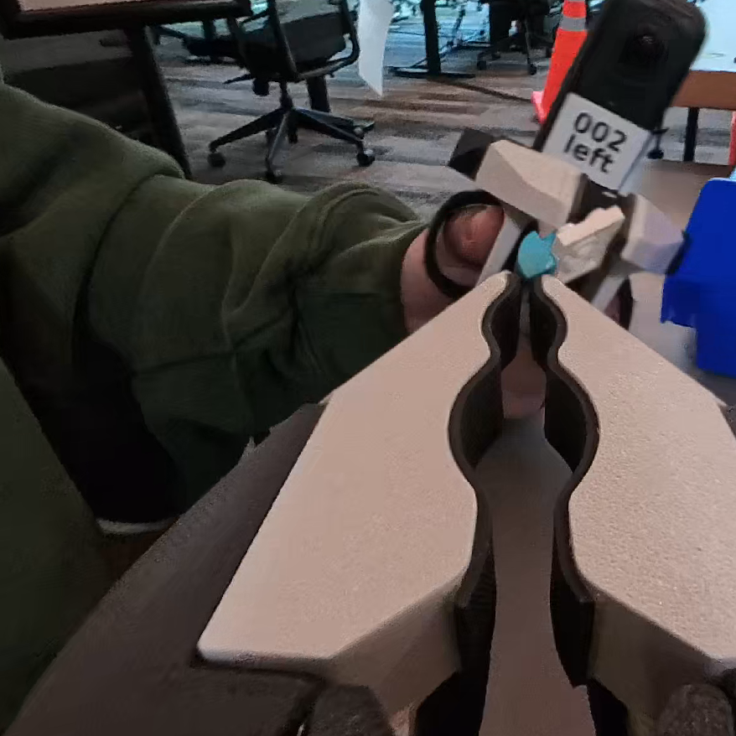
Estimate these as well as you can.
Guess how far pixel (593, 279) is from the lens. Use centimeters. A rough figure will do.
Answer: 19
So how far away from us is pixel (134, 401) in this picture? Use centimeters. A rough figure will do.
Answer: 40
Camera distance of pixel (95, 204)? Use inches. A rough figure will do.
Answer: 15
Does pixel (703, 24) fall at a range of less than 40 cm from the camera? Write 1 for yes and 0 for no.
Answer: 1
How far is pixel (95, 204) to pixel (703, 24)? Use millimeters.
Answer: 297
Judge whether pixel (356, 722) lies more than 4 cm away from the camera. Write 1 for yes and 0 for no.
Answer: 1
